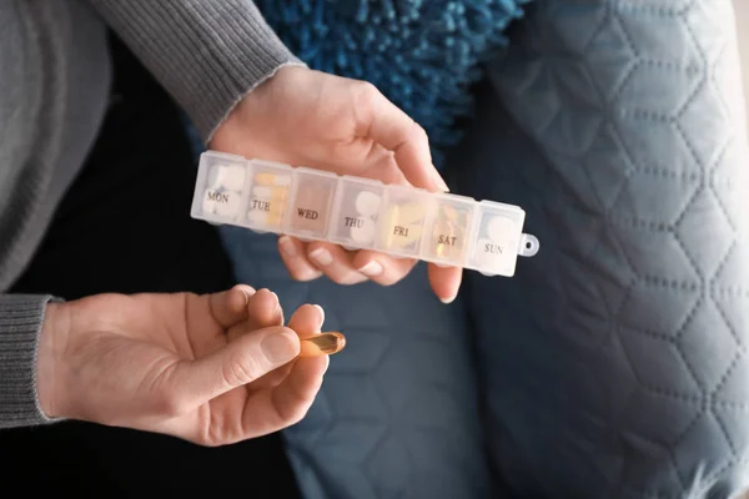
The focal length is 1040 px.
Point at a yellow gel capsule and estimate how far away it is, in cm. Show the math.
Location: (322, 344)
Edges: (300, 351), (345, 339)
Apparent span = sqrt((345 - 300)**2 + (351 - 339)**2) = 47 px
Real span ~ 1.8 cm
Distance = focal length * real span / apparent span = 1040 * 1.8 / 47 = 39.8 cm
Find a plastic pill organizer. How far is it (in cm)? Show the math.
Location: (361, 213)
Edges: (196, 184), (536, 246)
Apparent span = sqrt((536 - 196)**2 + (246 - 184)**2) = 346 px
Real span ~ 14.7 cm
Distance = focal length * real span / apparent span = 1040 * 14.7 / 346 = 44.2 cm
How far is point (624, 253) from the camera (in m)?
0.481
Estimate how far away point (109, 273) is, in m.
0.533
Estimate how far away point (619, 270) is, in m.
0.482
